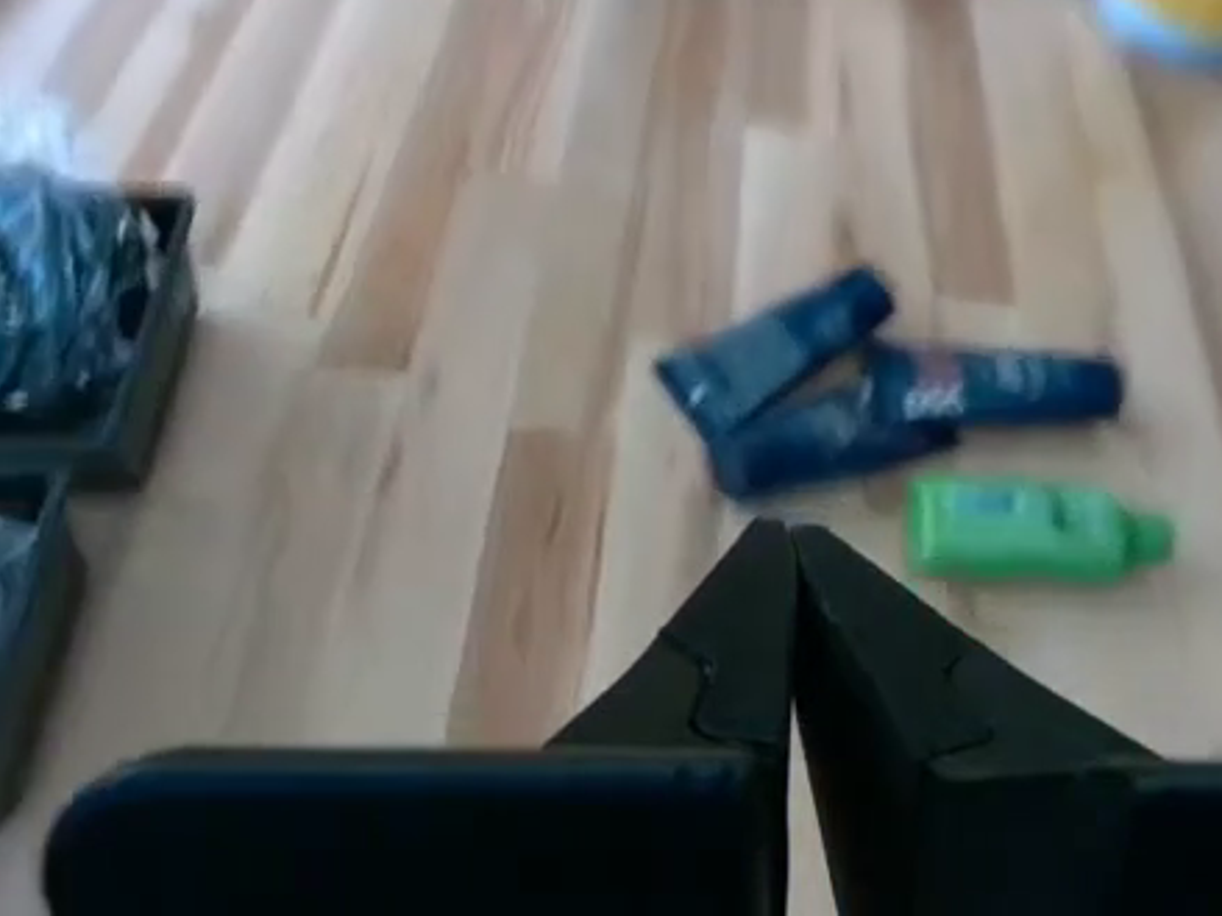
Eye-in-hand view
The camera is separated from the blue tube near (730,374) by 376 millimeters.
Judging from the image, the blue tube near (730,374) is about 104 millimeters long.
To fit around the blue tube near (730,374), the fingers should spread 34 millimeters.
